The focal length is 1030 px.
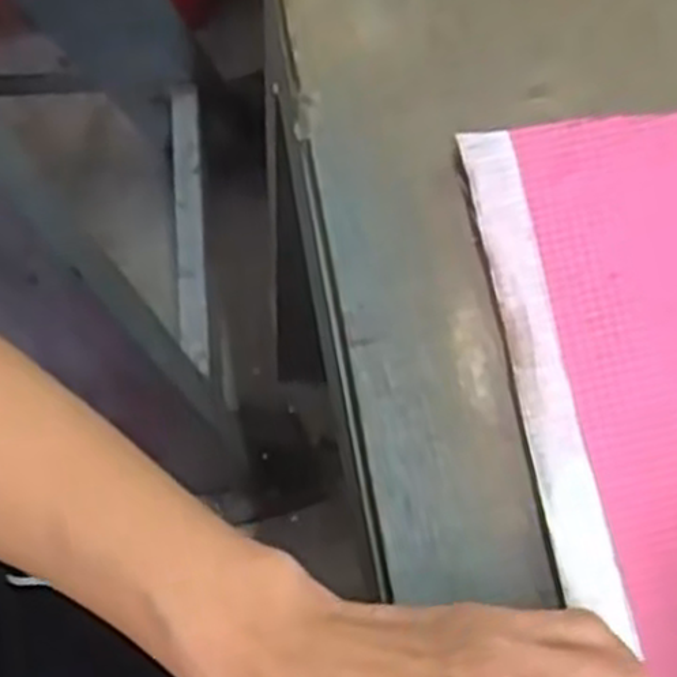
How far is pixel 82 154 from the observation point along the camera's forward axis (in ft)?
3.879

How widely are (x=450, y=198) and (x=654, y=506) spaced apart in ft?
0.457

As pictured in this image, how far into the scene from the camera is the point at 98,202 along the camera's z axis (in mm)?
1217

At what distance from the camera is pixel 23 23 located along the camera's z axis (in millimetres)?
1153

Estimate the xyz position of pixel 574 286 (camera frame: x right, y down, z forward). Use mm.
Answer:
(88, -19, 391)

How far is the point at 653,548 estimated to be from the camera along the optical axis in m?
0.361

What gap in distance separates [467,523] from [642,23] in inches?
8.86

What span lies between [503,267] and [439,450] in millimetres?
73

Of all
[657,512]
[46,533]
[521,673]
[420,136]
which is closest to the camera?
[521,673]

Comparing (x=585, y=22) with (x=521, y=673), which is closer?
(x=521, y=673)

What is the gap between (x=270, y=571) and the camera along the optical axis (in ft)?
1.073

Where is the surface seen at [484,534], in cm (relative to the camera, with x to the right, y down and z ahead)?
(5.2, 7.0, 36.8)

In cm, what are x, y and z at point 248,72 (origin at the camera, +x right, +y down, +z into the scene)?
(-10.1, -29.4, 115.7)

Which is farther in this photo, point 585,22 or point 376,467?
point 585,22

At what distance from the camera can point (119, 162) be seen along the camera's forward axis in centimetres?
119.9

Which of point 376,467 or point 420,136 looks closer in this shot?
point 376,467

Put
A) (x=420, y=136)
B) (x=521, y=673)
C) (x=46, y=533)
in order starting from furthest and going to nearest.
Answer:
1. (x=420, y=136)
2. (x=46, y=533)
3. (x=521, y=673)

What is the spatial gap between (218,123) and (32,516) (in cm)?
89.0

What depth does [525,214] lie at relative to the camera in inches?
15.61

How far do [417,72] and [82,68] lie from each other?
635mm

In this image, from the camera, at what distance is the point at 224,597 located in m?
0.317

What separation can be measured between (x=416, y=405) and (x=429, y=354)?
20mm

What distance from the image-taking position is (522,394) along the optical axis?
379 mm
